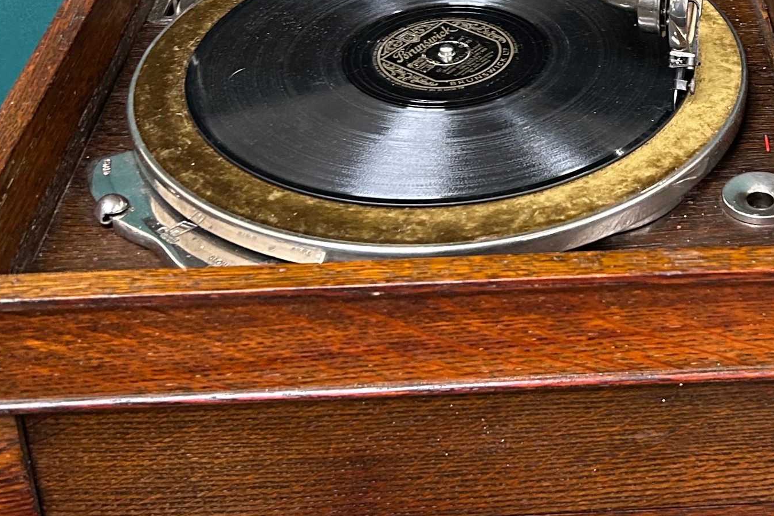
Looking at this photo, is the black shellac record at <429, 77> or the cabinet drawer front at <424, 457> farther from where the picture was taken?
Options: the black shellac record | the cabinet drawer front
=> the black shellac record
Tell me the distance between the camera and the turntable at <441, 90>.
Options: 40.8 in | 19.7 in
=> 40.8 in
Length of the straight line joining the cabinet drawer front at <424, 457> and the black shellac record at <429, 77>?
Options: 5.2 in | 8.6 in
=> 8.6 in
